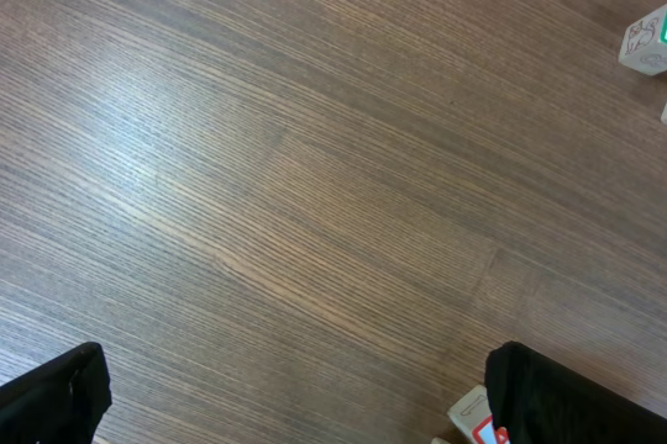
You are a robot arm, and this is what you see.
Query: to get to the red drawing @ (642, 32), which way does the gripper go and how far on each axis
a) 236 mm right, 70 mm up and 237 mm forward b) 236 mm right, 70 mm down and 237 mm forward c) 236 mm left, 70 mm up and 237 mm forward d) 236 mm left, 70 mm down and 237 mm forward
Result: a
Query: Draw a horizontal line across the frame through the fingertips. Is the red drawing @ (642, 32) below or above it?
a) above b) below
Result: a
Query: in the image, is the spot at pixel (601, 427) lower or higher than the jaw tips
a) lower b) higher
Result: a
